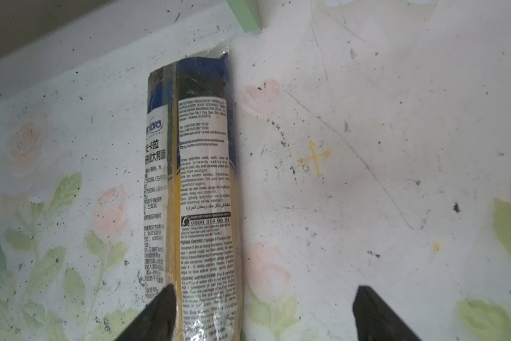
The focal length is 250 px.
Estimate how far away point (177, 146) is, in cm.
18.5
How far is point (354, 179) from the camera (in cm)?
17.6
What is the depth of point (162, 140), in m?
0.190
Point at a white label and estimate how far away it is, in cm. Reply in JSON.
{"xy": [208, 272], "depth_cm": 16.5}
